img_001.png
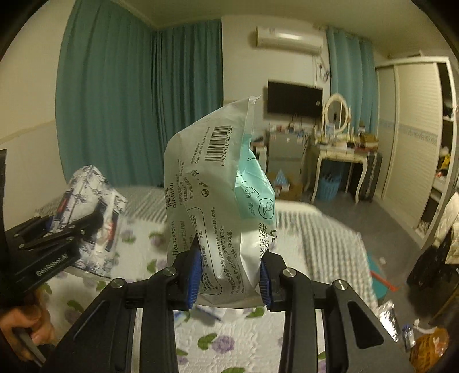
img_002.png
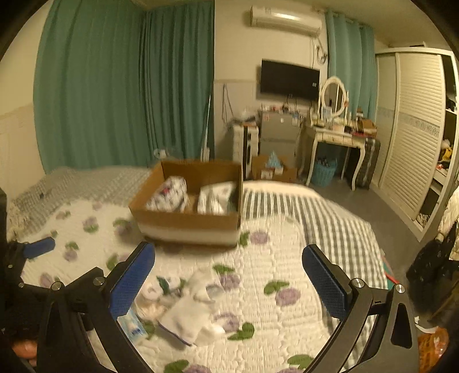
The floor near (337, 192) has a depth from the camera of 182.7 centimeters.
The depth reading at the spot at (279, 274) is 30.3 centimeters.
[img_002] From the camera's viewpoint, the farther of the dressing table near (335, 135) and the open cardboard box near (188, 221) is the dressing table.
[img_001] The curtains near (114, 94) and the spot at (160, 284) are 181.4 centimeters apart.
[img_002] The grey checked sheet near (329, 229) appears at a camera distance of 35.9 centimeters.
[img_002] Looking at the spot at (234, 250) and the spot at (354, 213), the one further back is the spot at (354, 213).
